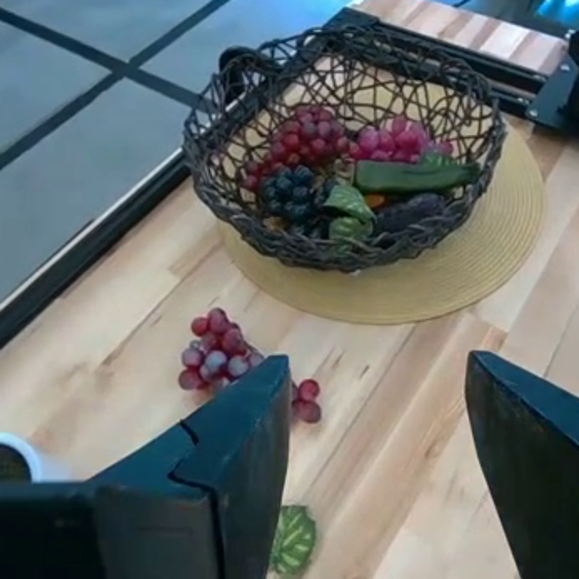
[request] Which horizontal and vertical shift centers the end effector on the green leaf located at (294, 538)? Round it.
[reply] 4 centimetres to the left, then 26 centimetres down
[request] What's the remaining forward stroke to the green leaf located at (294, 538)? Round it.
[reply] About 22 centimetres
